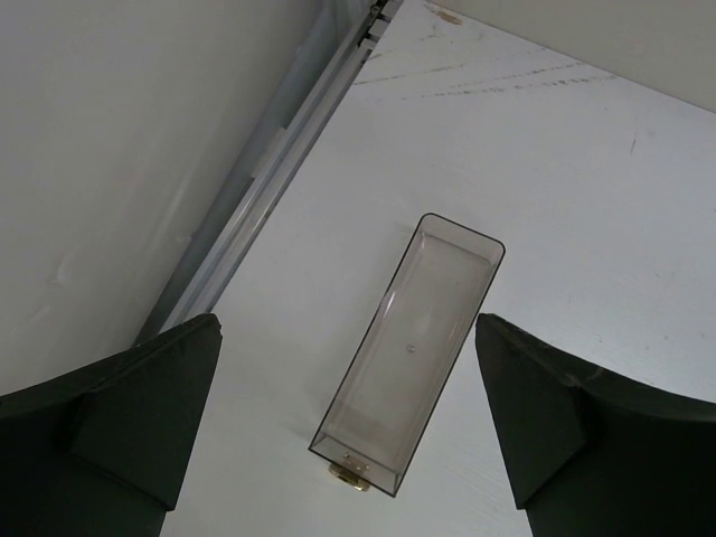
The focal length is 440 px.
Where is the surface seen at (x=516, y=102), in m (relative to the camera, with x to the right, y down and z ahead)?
(0.162, -0.181, 0.456)

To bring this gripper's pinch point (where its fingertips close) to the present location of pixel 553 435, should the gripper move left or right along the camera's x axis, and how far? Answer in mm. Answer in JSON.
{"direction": "right", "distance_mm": 45}

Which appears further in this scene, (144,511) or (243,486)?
(243,486)

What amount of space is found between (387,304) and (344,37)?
0.354 m

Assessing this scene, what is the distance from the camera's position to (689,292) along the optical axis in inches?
15.73

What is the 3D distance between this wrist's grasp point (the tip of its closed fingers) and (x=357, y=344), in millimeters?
282

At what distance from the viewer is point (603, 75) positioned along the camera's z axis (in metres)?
0.447

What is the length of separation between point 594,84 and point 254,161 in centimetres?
38.5

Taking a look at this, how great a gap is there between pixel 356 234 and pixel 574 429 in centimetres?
38.0

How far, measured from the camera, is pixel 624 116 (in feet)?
1.435

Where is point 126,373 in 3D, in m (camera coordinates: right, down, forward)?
(-0.050, 0.021, 0.092)

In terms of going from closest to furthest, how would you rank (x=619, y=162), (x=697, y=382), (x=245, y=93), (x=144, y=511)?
(x=144, y=511), (x=697, y=382), (x=619, y=162), (x=245, y=93)

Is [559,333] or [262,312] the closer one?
[559,333]

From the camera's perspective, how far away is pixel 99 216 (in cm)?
38.5

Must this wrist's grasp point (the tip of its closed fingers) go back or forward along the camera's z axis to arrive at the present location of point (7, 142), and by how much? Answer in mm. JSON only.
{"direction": "forward", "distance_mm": 136}

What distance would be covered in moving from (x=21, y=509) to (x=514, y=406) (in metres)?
0.101

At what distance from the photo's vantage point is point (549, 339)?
1.334ft

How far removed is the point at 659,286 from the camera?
0.404m

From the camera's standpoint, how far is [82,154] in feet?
1.117

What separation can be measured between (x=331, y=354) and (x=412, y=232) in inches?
5.73

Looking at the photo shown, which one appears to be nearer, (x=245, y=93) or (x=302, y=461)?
(x=302, y=461)

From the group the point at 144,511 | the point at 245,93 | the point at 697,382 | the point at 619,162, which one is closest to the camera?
the point at 144,511

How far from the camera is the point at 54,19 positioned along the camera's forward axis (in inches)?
10.86

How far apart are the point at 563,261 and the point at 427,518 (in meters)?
0.269

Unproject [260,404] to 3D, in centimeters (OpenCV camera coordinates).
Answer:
(-9.9, 12.7, 42.7)

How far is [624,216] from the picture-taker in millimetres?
420

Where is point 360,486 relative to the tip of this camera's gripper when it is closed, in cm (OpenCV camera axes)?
(0.5, 16.3, 22.0)
